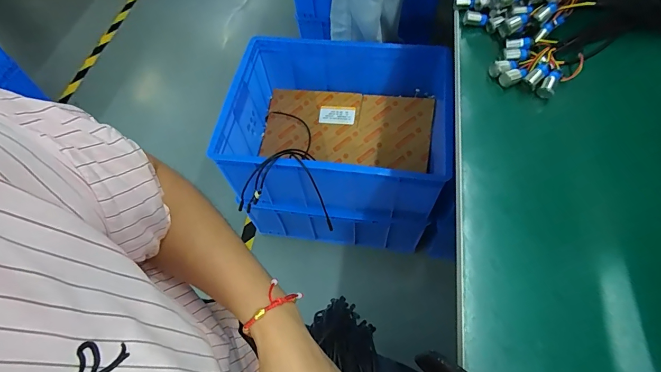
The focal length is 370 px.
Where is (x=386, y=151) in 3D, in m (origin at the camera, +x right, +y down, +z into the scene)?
(0.145, -0.089, 0.952)

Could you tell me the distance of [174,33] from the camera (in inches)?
68.35

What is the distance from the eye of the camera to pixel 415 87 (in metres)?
1.02

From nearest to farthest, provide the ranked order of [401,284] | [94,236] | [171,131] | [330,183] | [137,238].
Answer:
[94,236] < [137,238] < [330,183] < [401,284] < [171,131]

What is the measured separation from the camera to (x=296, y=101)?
3.419 ft

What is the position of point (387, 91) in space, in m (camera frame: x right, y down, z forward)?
(0.164, -0.270, 1.046)

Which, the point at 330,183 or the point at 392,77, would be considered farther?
the point at 392,77

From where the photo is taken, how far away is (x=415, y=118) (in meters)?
0.96

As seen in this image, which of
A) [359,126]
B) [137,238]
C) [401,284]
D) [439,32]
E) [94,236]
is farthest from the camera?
[439,32]

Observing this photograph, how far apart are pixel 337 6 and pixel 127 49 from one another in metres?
1.14

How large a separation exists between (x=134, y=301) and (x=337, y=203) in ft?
2.38

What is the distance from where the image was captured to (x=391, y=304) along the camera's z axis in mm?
1086

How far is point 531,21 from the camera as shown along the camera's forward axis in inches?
19.72

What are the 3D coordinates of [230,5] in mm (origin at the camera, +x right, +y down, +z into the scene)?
(-507, -918, 1861)

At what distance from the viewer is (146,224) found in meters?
0.28

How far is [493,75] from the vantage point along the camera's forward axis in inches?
19.13

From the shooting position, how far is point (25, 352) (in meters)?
0.16

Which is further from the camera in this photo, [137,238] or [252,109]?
[252,109]

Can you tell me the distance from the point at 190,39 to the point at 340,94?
109.4cm

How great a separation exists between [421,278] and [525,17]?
0.76 metres

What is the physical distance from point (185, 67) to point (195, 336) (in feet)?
5.53

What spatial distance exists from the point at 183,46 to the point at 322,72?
101.9 centimetres

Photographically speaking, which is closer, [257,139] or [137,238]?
[137,238]
